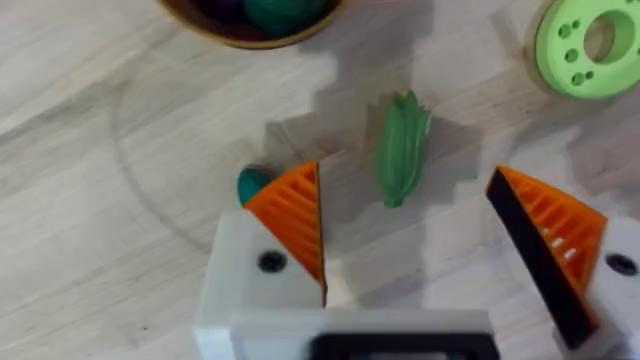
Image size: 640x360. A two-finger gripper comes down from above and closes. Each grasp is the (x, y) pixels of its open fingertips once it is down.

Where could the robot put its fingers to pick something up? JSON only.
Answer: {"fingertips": [[365, 139], [431, 156]]}

